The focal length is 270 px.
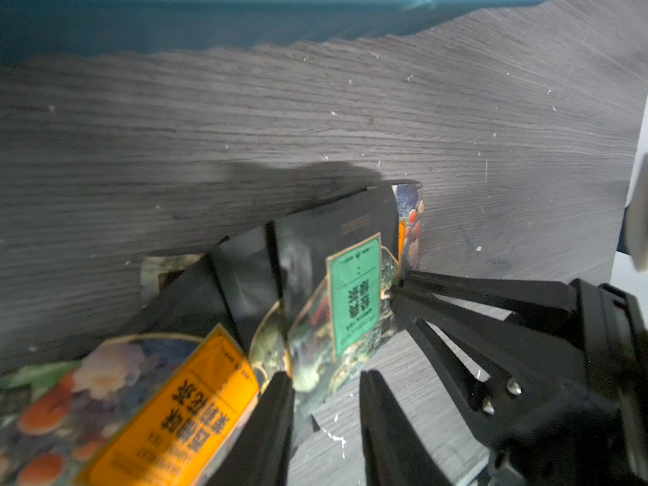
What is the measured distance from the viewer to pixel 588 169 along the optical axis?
304mm

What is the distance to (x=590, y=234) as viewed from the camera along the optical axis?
34.6 cm

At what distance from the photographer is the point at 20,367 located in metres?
0.085

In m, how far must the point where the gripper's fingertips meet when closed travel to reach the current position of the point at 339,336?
0.026

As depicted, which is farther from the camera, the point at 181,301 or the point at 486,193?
the point at 486,193

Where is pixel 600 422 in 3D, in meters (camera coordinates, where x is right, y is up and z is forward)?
(0.096, -0.058, 0.097)

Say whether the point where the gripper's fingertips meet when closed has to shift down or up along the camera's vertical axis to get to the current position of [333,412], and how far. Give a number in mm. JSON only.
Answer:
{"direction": "down", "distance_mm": 46}

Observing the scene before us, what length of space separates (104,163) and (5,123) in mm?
23

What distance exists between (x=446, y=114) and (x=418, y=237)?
0.235 feet

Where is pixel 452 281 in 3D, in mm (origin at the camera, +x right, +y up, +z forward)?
(67, -19, 145)

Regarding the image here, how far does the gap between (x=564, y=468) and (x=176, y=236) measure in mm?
167

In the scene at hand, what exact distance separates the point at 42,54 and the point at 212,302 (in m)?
0.082

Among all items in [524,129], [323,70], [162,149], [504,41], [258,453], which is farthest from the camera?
[524,129]

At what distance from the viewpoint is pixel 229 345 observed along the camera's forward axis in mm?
93

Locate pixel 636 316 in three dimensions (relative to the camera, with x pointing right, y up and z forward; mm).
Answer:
(138, -30, 123)

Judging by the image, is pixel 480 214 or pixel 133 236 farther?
pixel 480 214

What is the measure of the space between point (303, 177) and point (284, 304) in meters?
0.054

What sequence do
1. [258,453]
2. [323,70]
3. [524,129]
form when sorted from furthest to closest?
[524,129], [323,70], [258,453]

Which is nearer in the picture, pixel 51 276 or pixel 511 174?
pixel 51 276

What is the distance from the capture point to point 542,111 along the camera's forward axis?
0.741 feet

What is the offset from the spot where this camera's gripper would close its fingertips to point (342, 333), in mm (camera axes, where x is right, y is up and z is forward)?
(10, 11, 24)

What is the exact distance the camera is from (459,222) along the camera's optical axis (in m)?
0.193

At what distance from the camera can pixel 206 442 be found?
3.59 inches

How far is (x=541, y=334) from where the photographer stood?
0.365 ft

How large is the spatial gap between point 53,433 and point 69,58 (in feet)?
0.320

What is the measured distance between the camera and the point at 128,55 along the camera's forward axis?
0.272 ft

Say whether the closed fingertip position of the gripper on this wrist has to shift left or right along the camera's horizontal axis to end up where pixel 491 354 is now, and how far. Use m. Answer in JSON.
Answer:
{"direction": "right", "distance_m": 0.069}
